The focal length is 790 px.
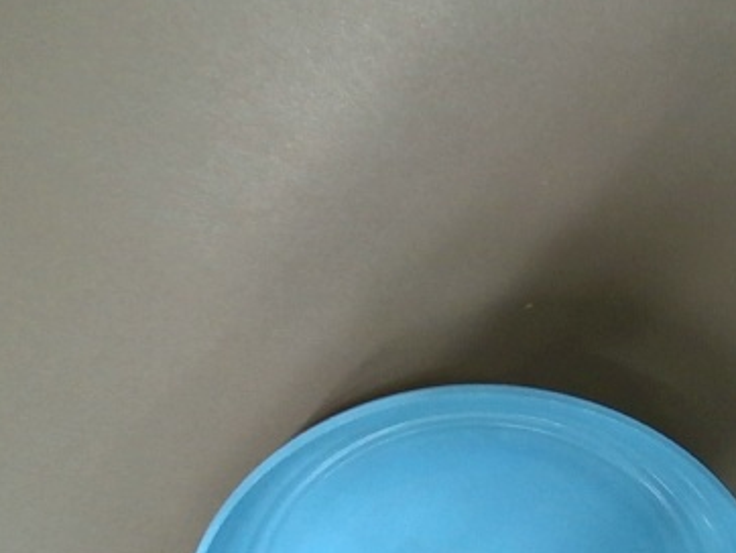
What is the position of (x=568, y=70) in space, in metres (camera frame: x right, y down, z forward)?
(0.060, -0.061, 0.232)

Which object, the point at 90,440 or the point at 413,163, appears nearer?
the point at 413,163

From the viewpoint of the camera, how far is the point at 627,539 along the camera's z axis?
25.1 cm

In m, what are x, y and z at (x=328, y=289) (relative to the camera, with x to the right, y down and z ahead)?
(-0.012, 0.004, 0.254)

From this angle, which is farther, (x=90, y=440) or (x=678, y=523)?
(x=90, y=440)

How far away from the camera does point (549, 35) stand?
0.756 ft

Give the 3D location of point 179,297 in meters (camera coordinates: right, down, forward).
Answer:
(-0.060, 0.007, 0.260)

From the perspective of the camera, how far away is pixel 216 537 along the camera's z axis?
0.251 m

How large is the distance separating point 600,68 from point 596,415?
0.103 meters

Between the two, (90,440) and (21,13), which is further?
(90,440)

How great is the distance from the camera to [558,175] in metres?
0.238

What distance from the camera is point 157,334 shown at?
0.264 m

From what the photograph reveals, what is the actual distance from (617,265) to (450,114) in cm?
7.0

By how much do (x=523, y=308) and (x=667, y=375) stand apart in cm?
5.2

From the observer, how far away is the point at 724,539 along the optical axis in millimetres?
236

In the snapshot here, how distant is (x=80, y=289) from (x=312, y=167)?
86 mm

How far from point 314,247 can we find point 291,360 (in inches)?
1.52

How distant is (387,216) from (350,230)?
12 millimetres

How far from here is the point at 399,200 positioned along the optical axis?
24.5 centimetres

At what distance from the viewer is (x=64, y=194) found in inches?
10.13

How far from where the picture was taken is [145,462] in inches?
10.77
